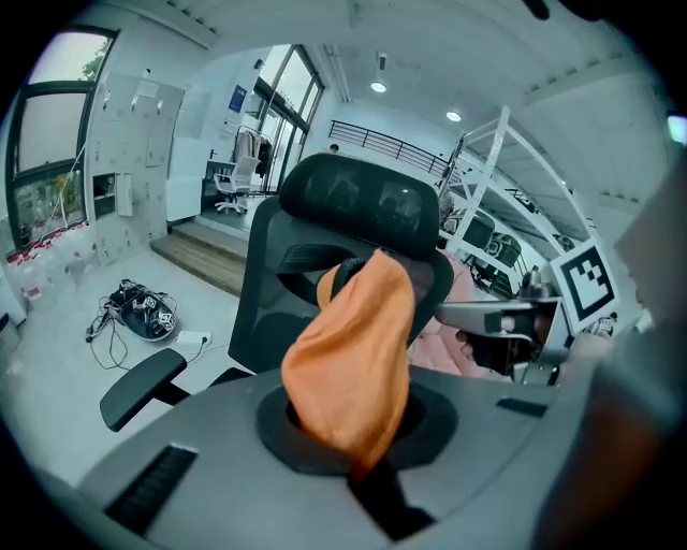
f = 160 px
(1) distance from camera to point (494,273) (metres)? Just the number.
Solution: 3.031
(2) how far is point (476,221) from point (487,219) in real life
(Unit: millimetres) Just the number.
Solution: 128
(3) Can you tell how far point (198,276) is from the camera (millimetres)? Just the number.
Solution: 1279
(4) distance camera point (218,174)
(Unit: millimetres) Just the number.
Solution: 1868
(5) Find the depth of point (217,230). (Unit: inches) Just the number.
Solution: 70.3
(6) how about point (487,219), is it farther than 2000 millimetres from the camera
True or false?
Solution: False
